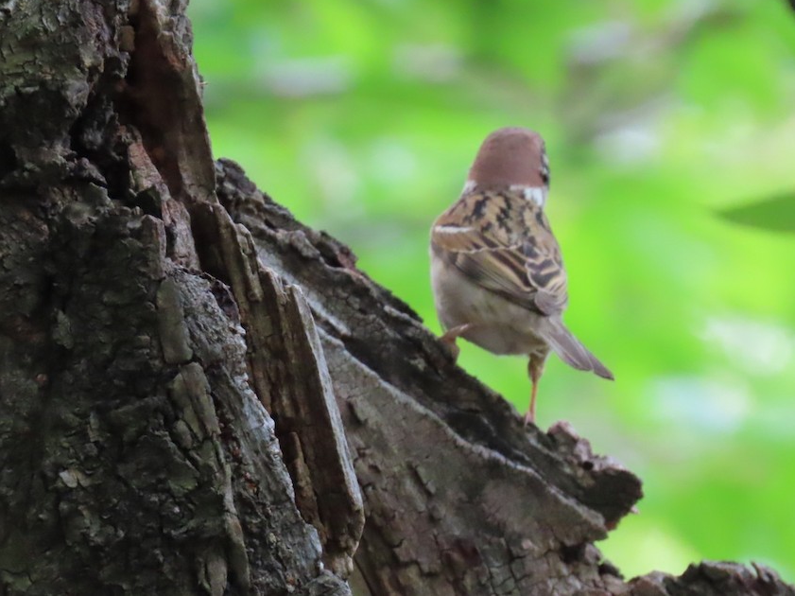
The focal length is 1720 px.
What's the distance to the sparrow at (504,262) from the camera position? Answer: 23.4 inches
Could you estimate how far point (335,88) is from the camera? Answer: 26.7 inches
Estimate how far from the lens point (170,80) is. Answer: 14.5 inches
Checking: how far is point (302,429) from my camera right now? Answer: 14.5 inches
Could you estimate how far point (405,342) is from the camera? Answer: 16.3 inches
